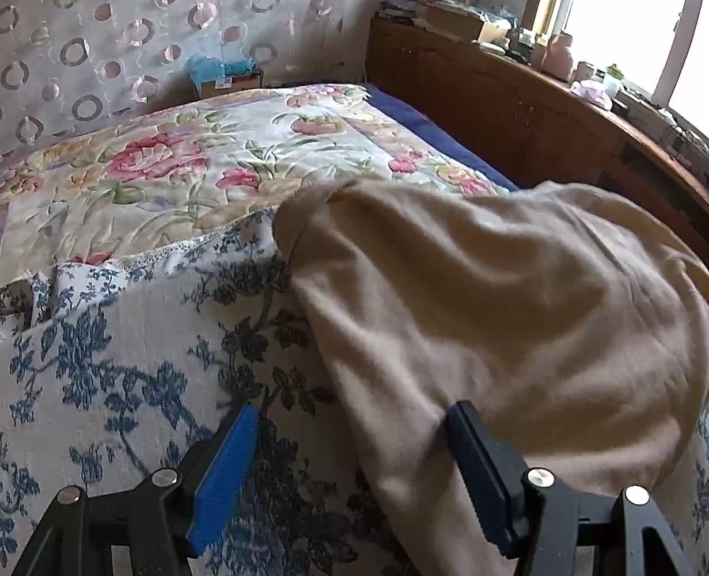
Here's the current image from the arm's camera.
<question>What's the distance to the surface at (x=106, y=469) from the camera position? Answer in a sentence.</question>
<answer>I'd say 9.4 cm.</answer>
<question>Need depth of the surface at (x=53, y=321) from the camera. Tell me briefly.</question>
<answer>About 12.9 cm from the camera.</answer>
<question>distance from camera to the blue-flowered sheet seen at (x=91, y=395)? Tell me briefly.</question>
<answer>Roughly 11.2 cm from the viewpoint.</answer>
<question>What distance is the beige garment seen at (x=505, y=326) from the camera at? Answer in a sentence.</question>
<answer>The camera is 13.3 cm from the beige garment seen at (x=505, y=326).</answer>
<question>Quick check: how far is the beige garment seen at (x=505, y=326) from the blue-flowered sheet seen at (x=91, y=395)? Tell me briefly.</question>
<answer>Looks like 17.3 cm.</answer>
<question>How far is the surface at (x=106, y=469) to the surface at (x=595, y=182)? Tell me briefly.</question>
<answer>Estimated: 143.5 cm.</answer>
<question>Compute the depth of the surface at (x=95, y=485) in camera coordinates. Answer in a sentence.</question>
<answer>It's roughly 8.9 cm from the lens.</answer>
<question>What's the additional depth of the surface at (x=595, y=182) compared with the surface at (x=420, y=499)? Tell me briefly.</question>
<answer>94.9 cm farther.</answer>
